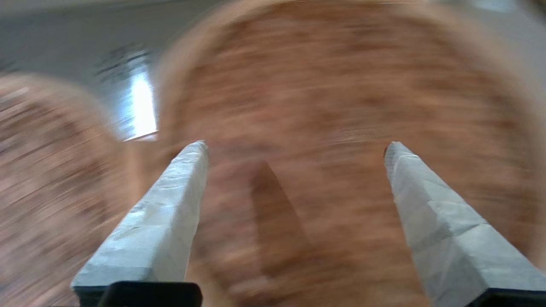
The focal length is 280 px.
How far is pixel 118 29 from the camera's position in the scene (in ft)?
1.58

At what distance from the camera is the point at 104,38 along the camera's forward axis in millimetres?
478

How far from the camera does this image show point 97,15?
1.612 ft

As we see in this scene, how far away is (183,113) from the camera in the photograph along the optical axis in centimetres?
19.2

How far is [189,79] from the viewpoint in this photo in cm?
19.3

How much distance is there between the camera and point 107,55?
46.4 cm

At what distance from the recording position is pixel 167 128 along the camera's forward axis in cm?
18.8

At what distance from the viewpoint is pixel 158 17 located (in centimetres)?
49.0

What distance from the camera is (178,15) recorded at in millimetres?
488
